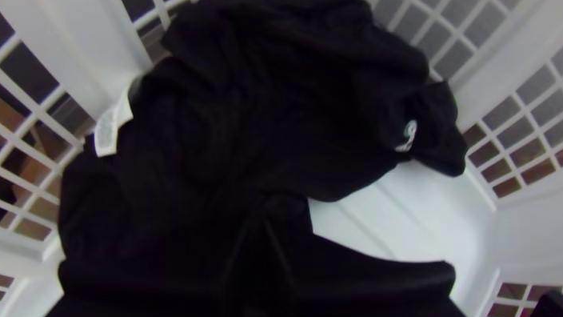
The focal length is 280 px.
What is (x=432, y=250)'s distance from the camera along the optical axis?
184mm

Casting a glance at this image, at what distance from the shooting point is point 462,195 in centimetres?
19.9

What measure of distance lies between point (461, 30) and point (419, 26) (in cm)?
3.1

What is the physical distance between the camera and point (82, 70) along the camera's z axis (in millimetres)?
109

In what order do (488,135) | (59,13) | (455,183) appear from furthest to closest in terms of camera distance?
(455,183), (488,135), (59,13)

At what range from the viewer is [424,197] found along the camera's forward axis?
0.194 m

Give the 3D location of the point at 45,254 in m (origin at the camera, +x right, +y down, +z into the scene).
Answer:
(-0.172, 0.075, 0.140)

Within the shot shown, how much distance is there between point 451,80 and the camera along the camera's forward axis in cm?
17.2

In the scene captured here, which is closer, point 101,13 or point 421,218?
point 101,13

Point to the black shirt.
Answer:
(250,105)

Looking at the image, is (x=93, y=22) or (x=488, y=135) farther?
(x=488, y=135)

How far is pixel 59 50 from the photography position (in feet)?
0.295

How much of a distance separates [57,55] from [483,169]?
0.302 meters

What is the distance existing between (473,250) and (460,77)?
148 mm

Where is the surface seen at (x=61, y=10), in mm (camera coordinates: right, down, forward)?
(-93, -64, 77)

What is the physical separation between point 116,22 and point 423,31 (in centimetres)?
19.1

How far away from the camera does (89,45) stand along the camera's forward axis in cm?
10.3

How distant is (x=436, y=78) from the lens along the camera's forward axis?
179 millimetres
